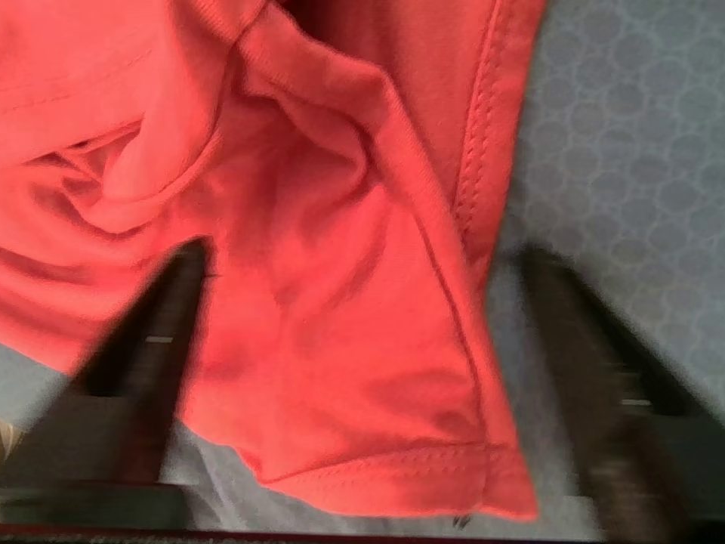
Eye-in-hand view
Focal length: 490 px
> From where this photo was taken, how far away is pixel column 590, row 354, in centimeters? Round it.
9
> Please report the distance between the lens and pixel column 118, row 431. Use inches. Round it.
3
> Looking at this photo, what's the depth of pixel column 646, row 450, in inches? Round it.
3
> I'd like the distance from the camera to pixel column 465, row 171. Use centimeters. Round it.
11
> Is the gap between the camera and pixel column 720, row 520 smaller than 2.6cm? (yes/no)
no
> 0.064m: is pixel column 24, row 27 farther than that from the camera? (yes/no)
yes
